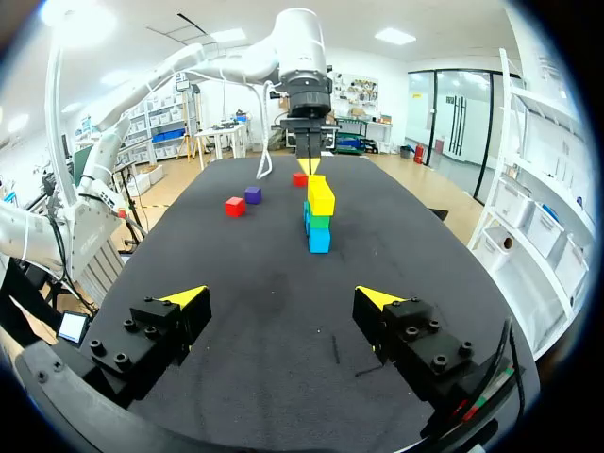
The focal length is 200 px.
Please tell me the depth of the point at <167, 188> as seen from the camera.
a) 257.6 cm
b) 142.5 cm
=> a
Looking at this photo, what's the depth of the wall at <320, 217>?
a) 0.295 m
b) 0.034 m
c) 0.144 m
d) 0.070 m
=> a
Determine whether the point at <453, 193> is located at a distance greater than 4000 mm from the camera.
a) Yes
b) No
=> b
